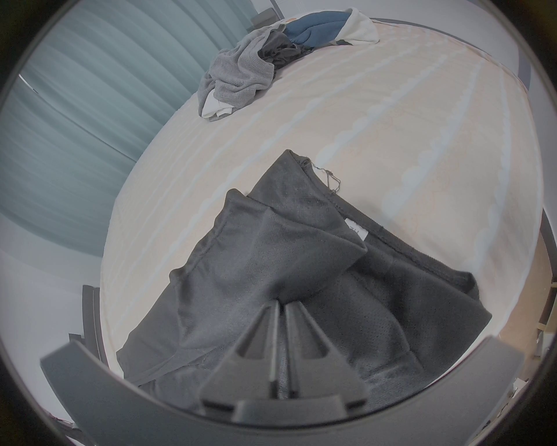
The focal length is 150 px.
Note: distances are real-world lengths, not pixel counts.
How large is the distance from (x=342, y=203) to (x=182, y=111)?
0.985 meters

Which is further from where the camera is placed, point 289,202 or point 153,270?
point 153,270

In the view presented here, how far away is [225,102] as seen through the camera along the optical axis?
25.1 cm

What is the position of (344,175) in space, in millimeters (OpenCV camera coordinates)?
(58, -42, 123)

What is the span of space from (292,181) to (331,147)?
0.183ft

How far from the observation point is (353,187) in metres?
0.116

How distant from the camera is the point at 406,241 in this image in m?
0.086

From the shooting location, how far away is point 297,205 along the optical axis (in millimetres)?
126

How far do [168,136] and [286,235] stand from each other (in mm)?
711

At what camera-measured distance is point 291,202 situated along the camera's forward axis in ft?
0.425

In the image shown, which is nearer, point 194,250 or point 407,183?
point 407,183

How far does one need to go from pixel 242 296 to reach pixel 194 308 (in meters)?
0.075

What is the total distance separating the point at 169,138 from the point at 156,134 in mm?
920

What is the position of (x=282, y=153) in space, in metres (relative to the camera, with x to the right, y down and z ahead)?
(0.004, -0.080, 0.163)

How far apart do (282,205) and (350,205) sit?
0.057 m

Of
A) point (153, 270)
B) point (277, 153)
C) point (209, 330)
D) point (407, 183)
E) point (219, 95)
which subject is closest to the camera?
point (407, 183)

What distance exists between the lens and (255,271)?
0.127 m

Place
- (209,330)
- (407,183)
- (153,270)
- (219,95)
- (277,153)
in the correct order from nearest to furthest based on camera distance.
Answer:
(407,183)
(209,330)
(277,153)
(153,270)
(219,95)

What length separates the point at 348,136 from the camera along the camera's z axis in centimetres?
13.4

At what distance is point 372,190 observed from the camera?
0.355 feet

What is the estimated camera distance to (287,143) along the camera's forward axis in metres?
0.165

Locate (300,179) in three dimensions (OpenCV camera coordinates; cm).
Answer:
(1.9, -3.9, 13.0)

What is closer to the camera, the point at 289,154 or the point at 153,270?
the point at 289,154
